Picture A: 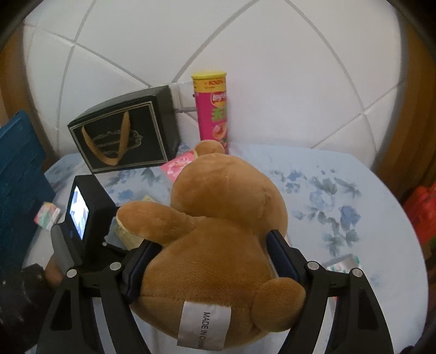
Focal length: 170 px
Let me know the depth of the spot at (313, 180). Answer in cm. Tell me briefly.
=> I'd say 33.4 cm.
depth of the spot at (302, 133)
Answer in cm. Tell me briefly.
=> Maybe 42.6 cm.
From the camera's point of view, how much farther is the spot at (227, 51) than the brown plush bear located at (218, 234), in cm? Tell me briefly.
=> Around 20.9 cm deeper.
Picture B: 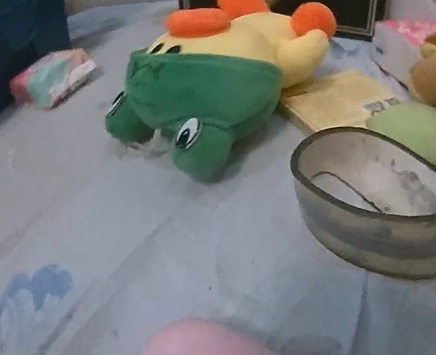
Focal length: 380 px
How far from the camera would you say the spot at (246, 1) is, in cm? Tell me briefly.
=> Depth: 32.4 cm.
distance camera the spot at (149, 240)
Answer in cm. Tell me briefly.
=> The camera is 24.5 cm from the spot at (149, 240).
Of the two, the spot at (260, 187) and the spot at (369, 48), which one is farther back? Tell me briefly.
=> The farther one is the spot at (369, 48).
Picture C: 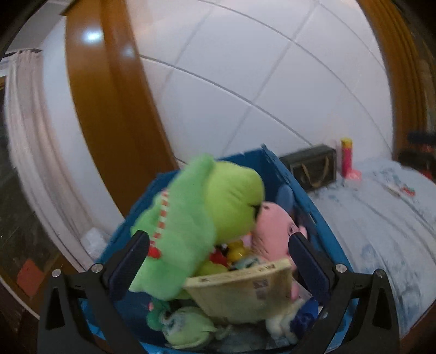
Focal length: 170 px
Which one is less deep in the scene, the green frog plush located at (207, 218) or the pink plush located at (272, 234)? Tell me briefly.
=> Should be the green frog plush.
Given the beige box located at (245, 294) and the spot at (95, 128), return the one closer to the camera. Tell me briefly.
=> Pretty sure it's the beige box located at (245, 294).
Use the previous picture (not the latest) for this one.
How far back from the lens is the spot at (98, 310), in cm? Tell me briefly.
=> Somewhere near 21.2 cm.
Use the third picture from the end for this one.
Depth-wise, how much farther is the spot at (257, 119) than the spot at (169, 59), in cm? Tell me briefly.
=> Roughly 9.7 cm farther from the camera.
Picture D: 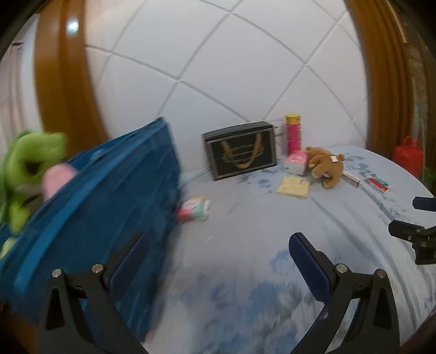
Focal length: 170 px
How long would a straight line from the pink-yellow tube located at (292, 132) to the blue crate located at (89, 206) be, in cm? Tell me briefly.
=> That's roughly 71.0 cm.
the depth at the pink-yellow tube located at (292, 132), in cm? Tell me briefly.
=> The depth is 62.9 cm.
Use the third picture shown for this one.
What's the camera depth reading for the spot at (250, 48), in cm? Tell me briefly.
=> That's 57.6 cm.
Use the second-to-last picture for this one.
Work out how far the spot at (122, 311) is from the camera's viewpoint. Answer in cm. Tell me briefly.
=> Looks like 22.7 cm.
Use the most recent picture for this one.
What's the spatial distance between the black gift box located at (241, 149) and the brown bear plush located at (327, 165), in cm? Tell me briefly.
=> They're about 32.6 cm apart.
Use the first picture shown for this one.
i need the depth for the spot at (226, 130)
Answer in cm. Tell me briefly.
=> Maybe 35.7 cm.
